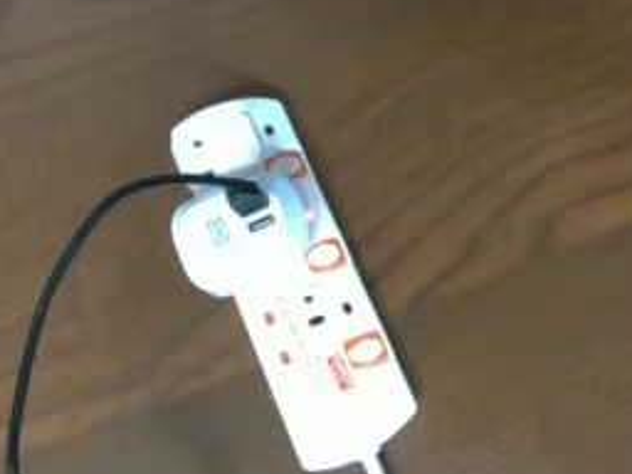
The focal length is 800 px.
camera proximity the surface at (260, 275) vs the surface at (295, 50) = surface at (260, 275)
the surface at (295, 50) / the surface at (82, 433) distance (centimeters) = 25.8
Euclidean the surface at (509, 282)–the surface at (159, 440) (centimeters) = 21.0
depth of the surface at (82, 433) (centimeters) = 44.2
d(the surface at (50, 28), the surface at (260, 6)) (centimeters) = 13.8
